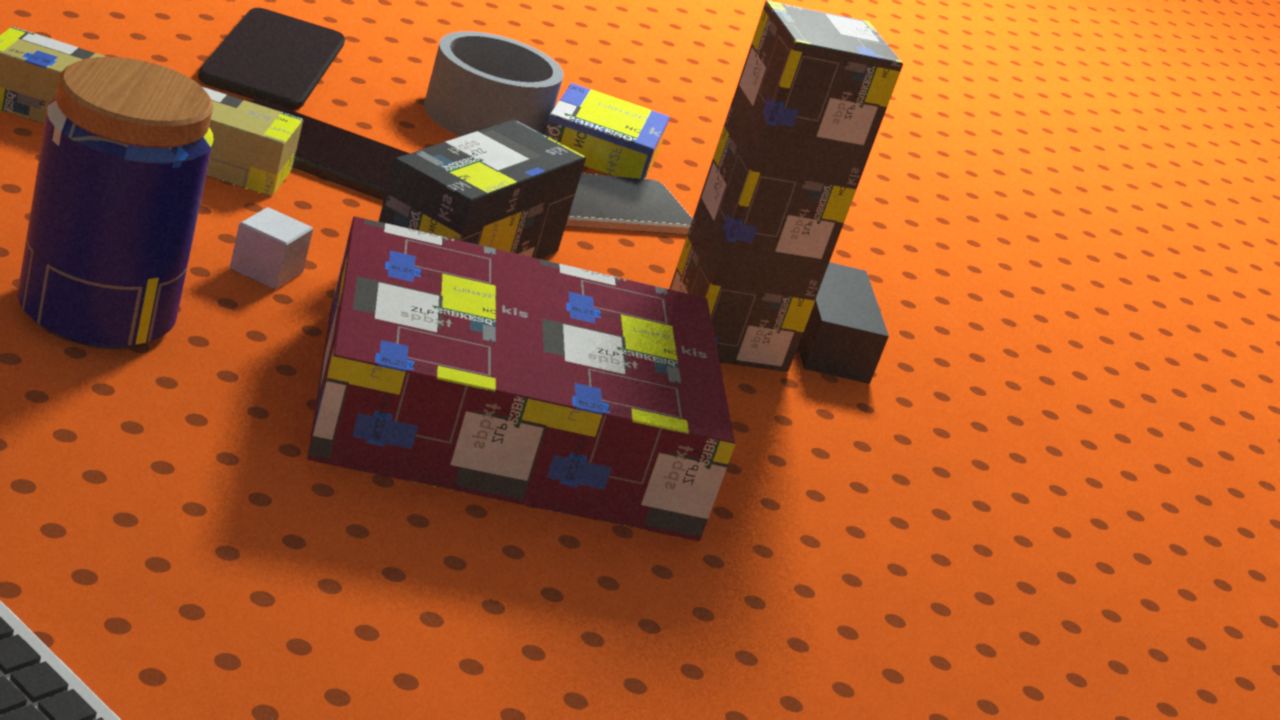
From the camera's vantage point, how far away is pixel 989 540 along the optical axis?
1.139 meters

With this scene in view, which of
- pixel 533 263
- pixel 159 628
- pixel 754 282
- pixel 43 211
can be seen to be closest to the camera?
pixel 159 628

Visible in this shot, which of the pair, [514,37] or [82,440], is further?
[514,37]

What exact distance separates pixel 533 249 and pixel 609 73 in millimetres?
383

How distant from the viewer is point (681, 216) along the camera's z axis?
54.62 inches

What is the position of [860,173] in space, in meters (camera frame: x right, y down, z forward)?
(0.130, -0.110, 1.183)

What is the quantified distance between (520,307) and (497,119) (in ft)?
1.178

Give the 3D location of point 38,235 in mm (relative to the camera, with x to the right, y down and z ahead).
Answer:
(-306, -63, 1022)

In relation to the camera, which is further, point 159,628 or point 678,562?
point 678,562

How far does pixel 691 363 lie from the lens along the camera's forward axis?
108.2 centimetres

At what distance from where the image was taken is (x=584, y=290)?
1121mm

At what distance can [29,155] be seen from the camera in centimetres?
120.8

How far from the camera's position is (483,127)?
141.2 cm

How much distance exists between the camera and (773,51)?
115.8cm

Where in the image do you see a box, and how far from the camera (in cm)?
[522,382], 101.2 cm

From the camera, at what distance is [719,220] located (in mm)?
1203

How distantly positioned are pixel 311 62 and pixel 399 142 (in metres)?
0.109

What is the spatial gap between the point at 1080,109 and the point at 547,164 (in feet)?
2.664
